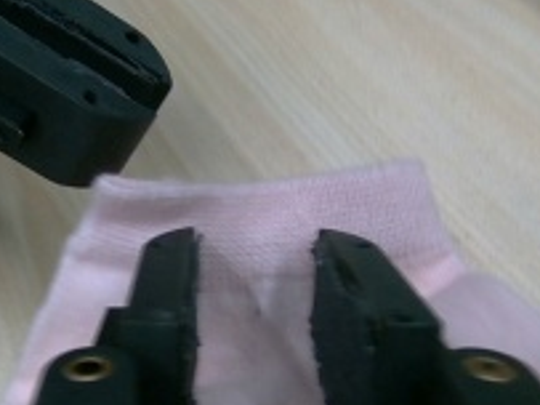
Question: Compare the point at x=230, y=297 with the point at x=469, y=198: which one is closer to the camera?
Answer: the point at x=230, y=297

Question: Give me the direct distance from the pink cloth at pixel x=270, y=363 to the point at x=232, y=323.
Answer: 10 millimetres

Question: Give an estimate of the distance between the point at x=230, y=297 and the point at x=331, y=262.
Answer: 25 millimetres

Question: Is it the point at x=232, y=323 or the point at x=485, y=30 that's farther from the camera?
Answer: the point at x=485, y=30

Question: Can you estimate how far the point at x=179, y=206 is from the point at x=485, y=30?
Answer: 115 millimetres

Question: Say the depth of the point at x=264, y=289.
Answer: 103 millimetres

